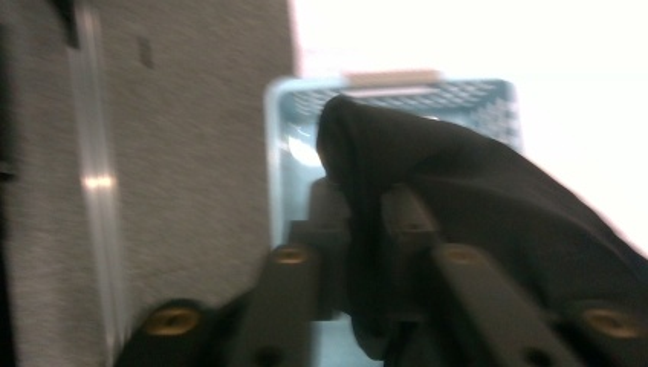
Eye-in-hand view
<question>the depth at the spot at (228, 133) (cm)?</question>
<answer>About 99.2 cm</answer>
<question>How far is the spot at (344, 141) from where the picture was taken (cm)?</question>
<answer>About 10.4 cm</answer>
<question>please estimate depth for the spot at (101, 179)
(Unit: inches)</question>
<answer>About 38.9 in</answer>
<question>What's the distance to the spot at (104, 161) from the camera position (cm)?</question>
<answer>About 99.0 cm</answer>
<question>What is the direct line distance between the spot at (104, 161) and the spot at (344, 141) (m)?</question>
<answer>About 1.108 m</answer>
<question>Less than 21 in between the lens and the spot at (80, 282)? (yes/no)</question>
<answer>No</answer>
